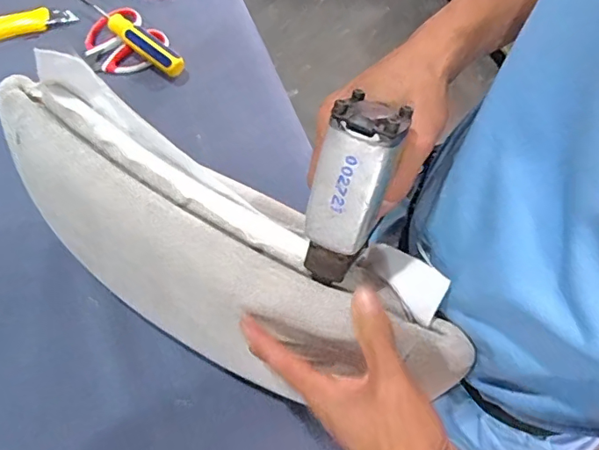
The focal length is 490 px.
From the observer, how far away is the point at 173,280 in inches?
16.20

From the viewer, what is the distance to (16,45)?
67.8 cm

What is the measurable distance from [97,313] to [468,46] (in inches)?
16.40

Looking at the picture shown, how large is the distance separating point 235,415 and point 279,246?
0.738 feet

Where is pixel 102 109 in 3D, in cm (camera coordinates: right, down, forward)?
(-15.9, -9.3, 40.0)

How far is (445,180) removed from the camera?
0.342 meters

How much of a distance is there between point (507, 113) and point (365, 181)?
89 millimetres

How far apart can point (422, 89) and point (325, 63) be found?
1.351 metres

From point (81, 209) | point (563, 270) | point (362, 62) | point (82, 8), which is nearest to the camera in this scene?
point (563, 270)

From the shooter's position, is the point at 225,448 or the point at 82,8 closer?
the point at 225,448

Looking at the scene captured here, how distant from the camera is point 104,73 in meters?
0.652

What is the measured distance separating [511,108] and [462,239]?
0.093m

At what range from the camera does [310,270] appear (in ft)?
1.152

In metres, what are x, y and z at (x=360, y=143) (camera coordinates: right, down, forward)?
(0.034, -0.045, 0.274)

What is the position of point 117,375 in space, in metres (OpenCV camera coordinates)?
(-0.181, 0.149, 0.492)

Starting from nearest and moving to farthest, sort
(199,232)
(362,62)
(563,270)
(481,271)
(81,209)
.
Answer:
(563,270), (481,271), (199,232), (81,209), (362,62)

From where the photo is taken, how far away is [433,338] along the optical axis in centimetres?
34.7

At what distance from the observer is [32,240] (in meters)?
0.543

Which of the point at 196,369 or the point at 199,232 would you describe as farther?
the point at 196,369

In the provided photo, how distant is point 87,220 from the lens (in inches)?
16.70

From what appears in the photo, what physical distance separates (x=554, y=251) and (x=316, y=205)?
0.135 metres

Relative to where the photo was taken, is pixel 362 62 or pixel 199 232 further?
pixel 362 62

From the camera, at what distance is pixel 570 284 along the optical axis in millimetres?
261
